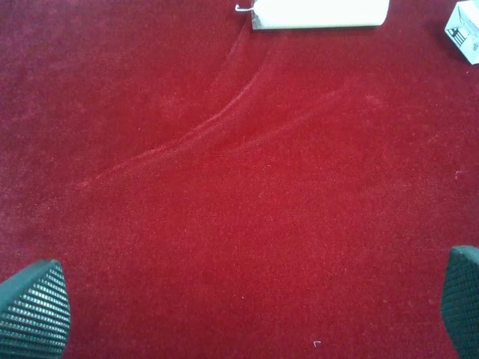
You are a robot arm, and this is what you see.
Looking down the gripper's axis, how far ahead of the tips is the felt at pixel column 240, row 192? Answer in inches. Answer: around 11.1 inches
